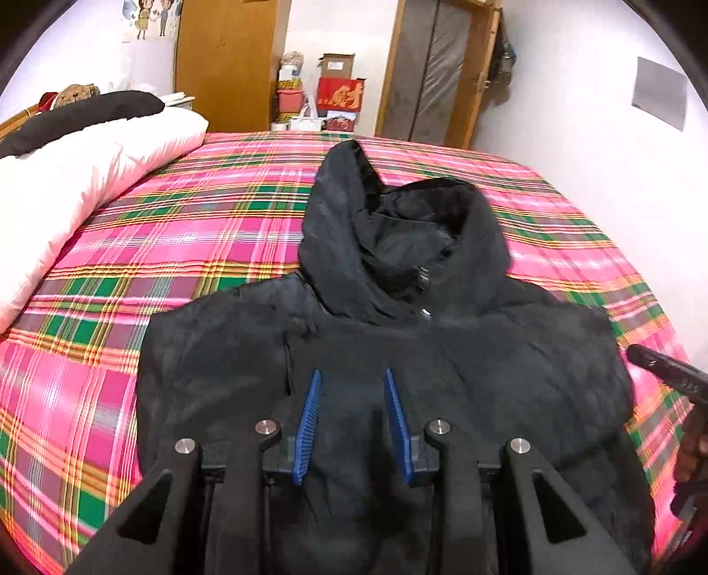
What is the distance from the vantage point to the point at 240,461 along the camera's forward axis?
6.1 centimetres

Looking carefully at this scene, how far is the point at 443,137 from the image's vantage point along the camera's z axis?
2.546 metres

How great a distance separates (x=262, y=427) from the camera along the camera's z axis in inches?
2.96

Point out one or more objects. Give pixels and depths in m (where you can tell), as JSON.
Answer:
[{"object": "black hooded jacket", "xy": [380, 354]}, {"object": "plaid bed", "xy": [177, 230], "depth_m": 0.360}]

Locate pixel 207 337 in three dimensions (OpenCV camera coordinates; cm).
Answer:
(-10.0, 2.4, 17.2)

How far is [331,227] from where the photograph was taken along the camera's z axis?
278 millimetres

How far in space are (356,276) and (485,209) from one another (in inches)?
7.71

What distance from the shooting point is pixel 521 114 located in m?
1.439

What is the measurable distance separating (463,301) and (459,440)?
0.211 m

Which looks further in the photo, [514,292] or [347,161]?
[347,161]

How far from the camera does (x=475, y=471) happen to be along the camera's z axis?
0.186ft

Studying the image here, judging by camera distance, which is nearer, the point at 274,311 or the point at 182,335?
the point at 182,335

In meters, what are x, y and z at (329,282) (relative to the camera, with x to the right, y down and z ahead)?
(-0.019, -0.019, 0.249)

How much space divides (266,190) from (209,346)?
40.0 cm

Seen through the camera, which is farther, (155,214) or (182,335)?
(155,214)

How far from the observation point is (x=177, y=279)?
0.286m

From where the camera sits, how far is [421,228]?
1.056 ft

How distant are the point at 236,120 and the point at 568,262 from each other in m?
2.207
